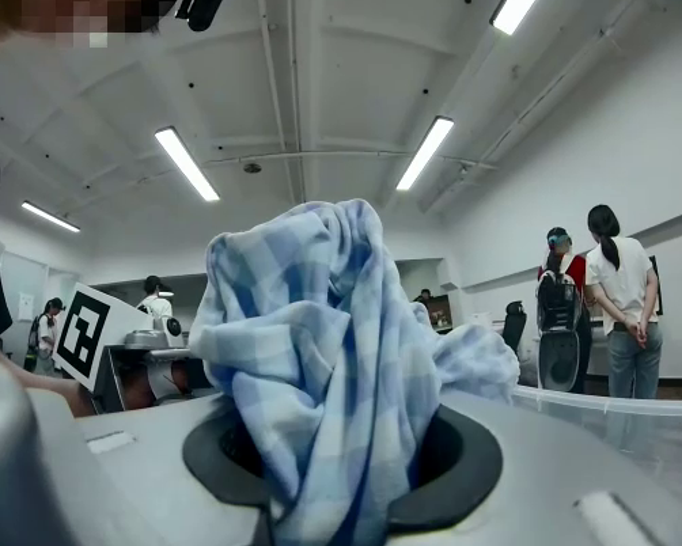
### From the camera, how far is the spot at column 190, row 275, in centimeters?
293.6 cm

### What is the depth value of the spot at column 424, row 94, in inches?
66.8 in

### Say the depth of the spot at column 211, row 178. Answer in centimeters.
271.0 cm

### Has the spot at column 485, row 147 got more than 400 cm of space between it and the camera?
No

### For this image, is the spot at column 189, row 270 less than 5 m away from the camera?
Yes

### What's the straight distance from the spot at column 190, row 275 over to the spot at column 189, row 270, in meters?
0.070 m

